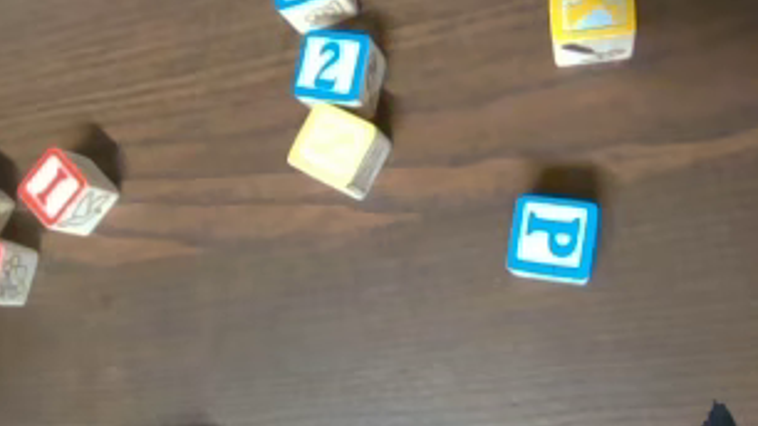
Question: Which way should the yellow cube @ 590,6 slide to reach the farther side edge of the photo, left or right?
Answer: left

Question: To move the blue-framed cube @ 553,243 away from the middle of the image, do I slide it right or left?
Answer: right

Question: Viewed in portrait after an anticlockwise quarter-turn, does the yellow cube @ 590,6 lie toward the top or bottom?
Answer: top

